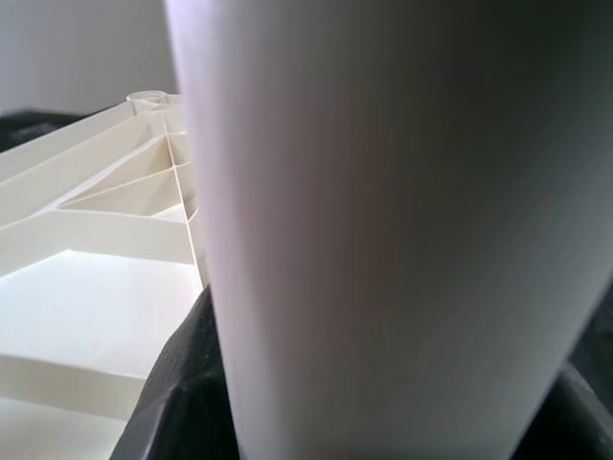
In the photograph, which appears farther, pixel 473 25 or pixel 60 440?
pixel 60 440

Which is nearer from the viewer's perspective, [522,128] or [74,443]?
[522,128]

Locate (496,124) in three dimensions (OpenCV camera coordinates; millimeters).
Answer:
(19, -10, 39)

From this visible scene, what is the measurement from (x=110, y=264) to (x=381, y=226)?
0.251 metres

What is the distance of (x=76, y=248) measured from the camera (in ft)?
0.864

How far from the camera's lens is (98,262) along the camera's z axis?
0.254 meters

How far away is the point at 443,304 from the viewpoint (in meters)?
0.048

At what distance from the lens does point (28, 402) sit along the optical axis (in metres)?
0.162

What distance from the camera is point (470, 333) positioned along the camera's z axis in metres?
0.051

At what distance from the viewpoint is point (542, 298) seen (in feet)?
0.165

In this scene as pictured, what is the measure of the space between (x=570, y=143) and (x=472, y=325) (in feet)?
0.080

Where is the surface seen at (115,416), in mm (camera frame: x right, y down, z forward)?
(-78, 78, 156)

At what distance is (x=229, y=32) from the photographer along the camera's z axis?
0.136 ft

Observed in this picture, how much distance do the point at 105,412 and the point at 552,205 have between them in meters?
0.177

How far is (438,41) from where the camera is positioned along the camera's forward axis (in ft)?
0.120

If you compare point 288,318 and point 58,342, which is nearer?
point 288,318

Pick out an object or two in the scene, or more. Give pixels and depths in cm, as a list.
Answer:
- leg (382,241): 4.5 cm

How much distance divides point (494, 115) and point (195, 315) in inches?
2.23
